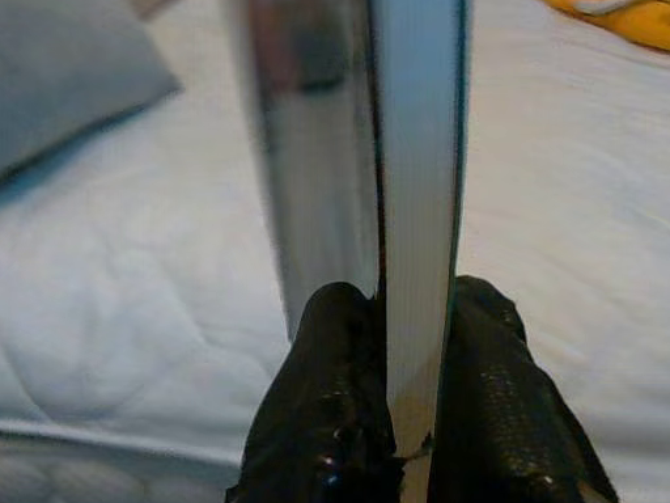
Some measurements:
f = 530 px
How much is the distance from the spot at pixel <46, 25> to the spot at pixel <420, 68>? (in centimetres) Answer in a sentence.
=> The distance of the spot at pixel <46, 25> from the spot at pixel <420, 68> is about 54.6 cm.
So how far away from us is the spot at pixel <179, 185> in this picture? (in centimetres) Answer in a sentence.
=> The distance from the camera to the spot at pixel <179, 185> comes out to 50.5 cm.
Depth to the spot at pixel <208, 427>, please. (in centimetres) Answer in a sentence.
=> In this image, the depth of the spot at pixel <208, 427> is roughly 38.1 cm.
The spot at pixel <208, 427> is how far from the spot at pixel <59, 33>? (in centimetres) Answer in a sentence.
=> Measured point to point, the spot at pixel <59, 33> and the spot at pixel <208, 427> are 39.1 cm apart.
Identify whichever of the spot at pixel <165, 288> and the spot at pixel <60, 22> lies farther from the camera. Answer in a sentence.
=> Of the pair the spot at pixel <165, 288> and the spot at pixel <60, 22>, the one farther out is the spot at pixel <60, 22>.
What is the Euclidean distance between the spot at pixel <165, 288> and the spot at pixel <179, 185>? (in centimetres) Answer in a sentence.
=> The estimated distance from the spot at pixel <179, 185> to the spot at pixel <165, 288> is 13.3 cm.
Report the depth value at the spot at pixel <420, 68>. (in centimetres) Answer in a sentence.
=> The distance from the camera to the spot at pixel <420, 68> is 6.0 cm.
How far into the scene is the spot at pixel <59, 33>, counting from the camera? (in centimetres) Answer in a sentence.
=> From where the picture was taken, the spot at pixel <59, 33> is about 50.4 cm away.
